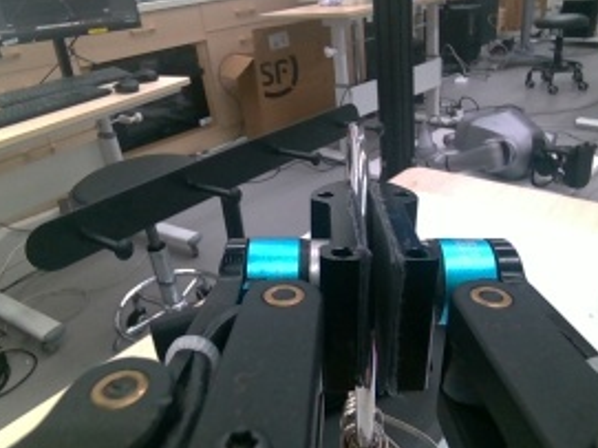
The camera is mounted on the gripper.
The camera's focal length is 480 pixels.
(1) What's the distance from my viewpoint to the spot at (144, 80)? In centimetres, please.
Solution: Maybe 159.3 cm.
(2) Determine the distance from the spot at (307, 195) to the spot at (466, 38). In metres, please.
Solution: Close to 2.325 m.
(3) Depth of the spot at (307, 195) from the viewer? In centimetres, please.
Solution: Somewhere near 218.1 cm.
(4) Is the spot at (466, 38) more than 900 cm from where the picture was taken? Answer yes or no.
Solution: No.
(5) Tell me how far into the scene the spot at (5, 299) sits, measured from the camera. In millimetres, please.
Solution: The camera is 1615 mm from the spot at (5, 299).
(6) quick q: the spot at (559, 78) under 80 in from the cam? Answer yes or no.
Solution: No.
